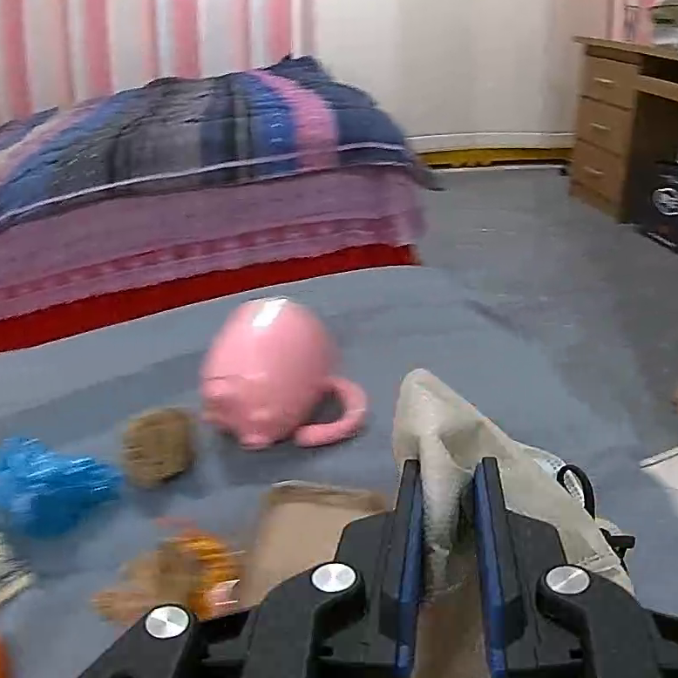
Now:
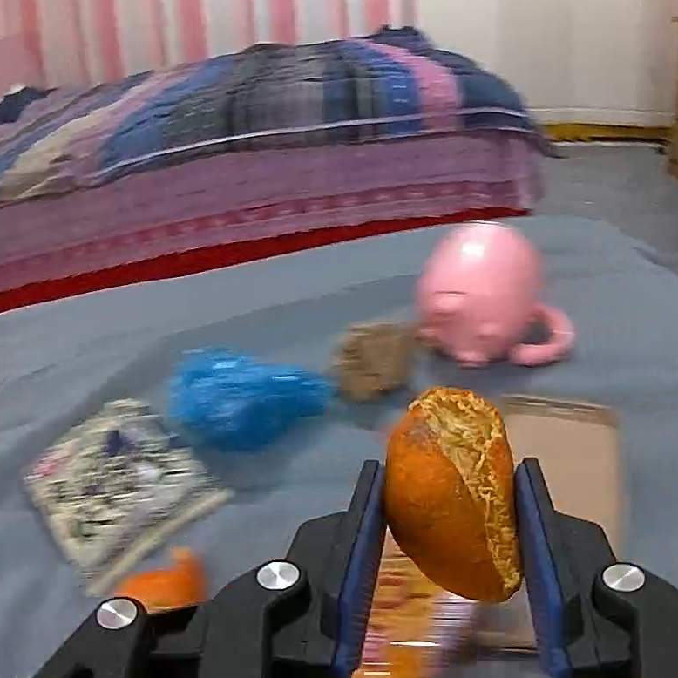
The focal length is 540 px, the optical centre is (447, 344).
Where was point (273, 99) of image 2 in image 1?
[152, 143]
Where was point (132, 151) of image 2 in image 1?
[21, 199]
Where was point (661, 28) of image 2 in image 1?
[563, 48]
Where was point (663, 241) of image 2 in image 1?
[560, 266]
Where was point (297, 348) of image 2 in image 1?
[102, 430]
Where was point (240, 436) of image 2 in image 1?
[39, 524]
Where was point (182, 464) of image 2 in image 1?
out of view
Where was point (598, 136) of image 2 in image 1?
[500, 160]
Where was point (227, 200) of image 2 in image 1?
[110, 247]
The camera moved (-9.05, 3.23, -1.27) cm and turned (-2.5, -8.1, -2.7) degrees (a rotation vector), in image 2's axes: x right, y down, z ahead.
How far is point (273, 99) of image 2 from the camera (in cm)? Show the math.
Same point in image 1: (152, 143)
Lens distortion: too large to triangulate
Depth by eye ≈ 107.9 cm
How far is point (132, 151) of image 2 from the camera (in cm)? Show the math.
Same point in image 1: (21, 199)
Lens distortion: too large to triangulate
Depth by eye ≈ 101.8 cm
